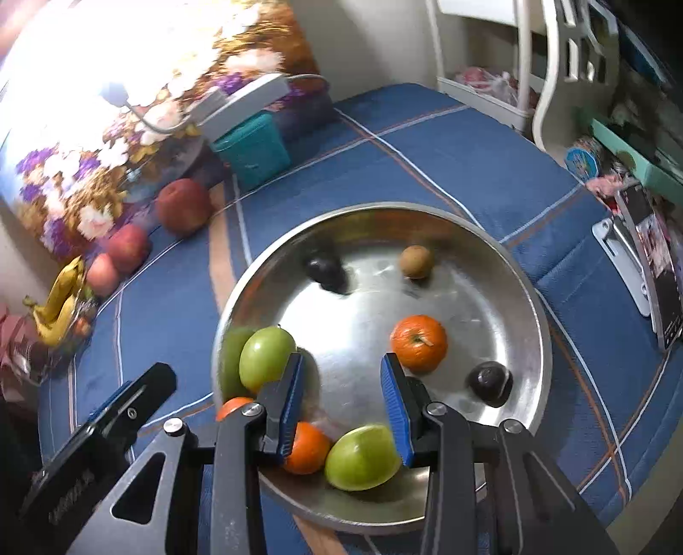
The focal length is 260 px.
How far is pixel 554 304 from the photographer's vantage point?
0.16 m

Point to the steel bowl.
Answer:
[529, 299]

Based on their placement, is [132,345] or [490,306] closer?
[490,306]

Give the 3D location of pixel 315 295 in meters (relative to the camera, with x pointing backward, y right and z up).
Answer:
(-0.215, -0.021, -0.002)

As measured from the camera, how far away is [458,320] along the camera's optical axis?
176 mm

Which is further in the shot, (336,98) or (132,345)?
(336,98)

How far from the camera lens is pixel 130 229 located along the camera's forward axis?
0.29 metres

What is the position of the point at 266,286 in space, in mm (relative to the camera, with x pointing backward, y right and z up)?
(-208, -60, 6)

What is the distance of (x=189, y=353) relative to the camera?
21.9 cm

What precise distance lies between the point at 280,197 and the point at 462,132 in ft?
0.83

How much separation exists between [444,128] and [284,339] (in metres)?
0.33

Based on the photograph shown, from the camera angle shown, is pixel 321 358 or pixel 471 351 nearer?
pixel 471 351

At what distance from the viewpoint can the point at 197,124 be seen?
0.22 m

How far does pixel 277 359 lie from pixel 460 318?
132 mm

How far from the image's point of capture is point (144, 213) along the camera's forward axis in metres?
0.32

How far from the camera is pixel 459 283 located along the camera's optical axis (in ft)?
0.61

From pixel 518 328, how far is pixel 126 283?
48.3cm

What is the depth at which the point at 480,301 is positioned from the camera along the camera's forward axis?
17.4 cm
